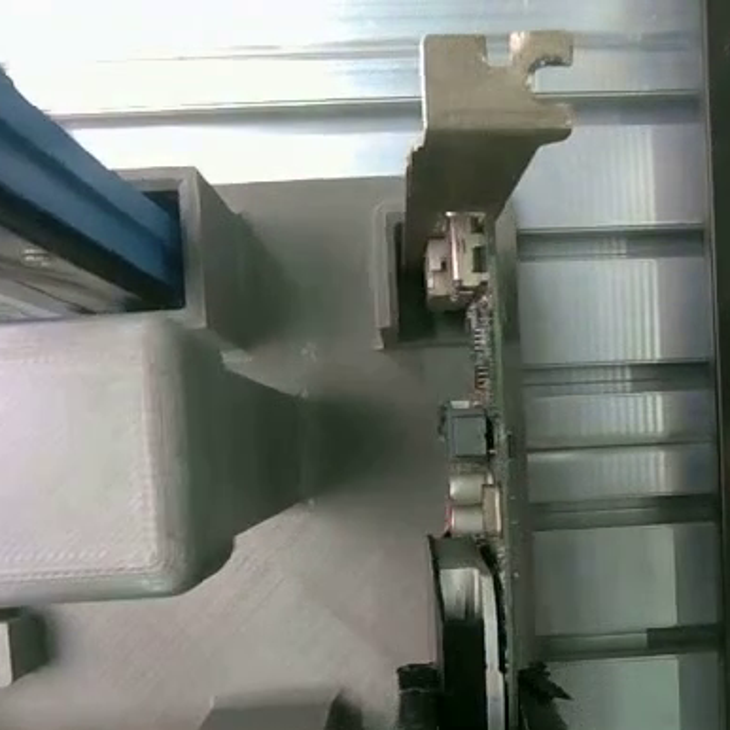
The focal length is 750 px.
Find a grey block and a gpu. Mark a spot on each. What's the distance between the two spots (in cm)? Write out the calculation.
Grey block: pixel (69, 456), depth ≈ 7.3 cm
Gpu: pixel (468, 606), depth ≈ 13.9 cm
Gap across the image ≈ 5.0 cm
Depth gap = 13.9 - 7.3 = 6.6 cm
Total distance = √(gap across the image² + depth gap²) = √(5.0² + 6.6²) = 8.3 cm
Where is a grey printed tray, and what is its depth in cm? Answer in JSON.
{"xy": [314, 570], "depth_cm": 21.5}
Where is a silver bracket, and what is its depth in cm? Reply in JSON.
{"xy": [483, 97], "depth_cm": 9.3}
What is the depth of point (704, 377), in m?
0.22
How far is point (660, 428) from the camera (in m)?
0.22
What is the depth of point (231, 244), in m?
0.20
